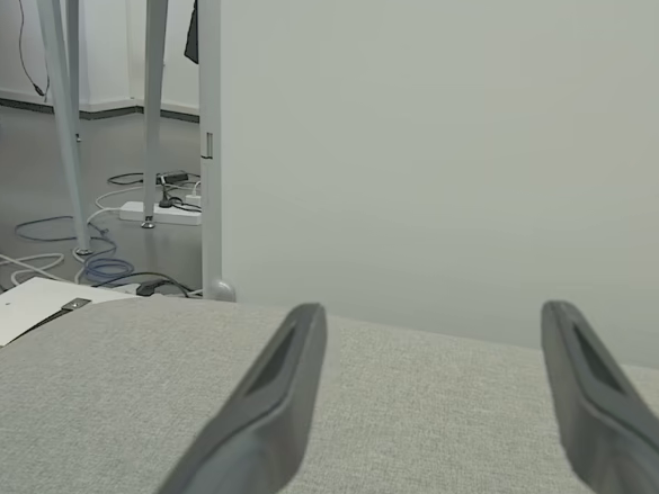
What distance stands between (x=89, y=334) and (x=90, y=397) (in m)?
0.100

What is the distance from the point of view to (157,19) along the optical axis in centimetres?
149.3

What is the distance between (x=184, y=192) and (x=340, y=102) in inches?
53.27

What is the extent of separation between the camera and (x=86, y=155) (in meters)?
2.422

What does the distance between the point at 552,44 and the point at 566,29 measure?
0.065 feet

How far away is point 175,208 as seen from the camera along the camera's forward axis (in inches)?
71.29

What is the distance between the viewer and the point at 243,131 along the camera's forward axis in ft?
2.455

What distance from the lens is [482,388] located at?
40.4 centimetres

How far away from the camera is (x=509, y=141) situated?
2.100 feet

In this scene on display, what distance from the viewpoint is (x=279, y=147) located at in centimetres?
74.1

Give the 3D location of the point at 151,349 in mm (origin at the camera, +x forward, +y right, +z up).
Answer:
(452, -138, -81)

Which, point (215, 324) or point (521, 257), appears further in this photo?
point (521, 257)

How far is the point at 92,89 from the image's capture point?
2942 mm

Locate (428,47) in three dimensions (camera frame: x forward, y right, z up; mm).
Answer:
(636, 115, 230)

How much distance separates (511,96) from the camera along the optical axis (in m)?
0.622

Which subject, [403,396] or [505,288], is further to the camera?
[505,288]

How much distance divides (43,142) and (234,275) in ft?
6.876

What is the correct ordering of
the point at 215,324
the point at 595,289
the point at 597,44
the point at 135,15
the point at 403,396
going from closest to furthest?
the point at 403,396
the point at 215,324
the point at 597,44
the point at 595,289
the point at 135,15

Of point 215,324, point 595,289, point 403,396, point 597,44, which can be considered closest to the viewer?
point 403,396

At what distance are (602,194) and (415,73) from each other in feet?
0.867

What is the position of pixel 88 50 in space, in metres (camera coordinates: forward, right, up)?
(2.861, -1.138, 0.942)

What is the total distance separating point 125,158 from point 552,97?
2.071 metres

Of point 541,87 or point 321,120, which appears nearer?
point 541,87
